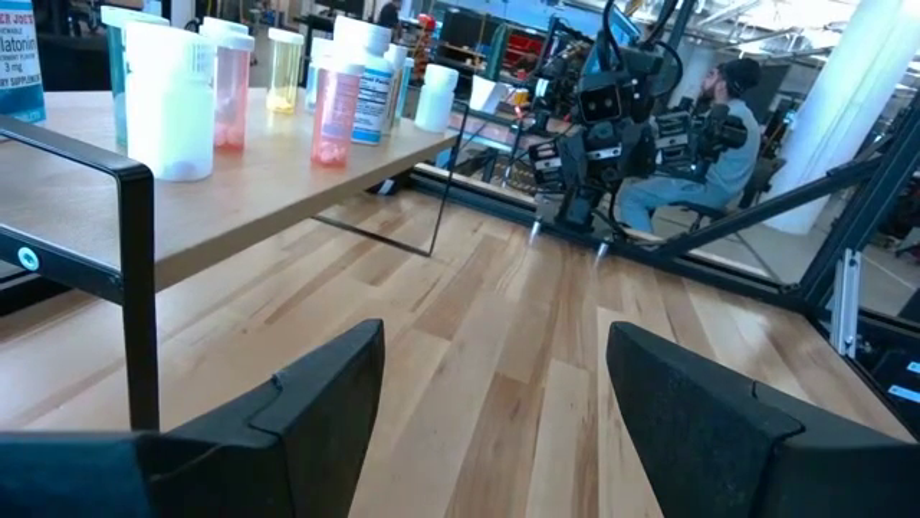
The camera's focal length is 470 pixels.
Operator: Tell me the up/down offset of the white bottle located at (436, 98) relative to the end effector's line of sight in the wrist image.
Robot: up: 5.1 cm
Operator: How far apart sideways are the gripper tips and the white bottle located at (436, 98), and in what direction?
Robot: left: 3.8 cm
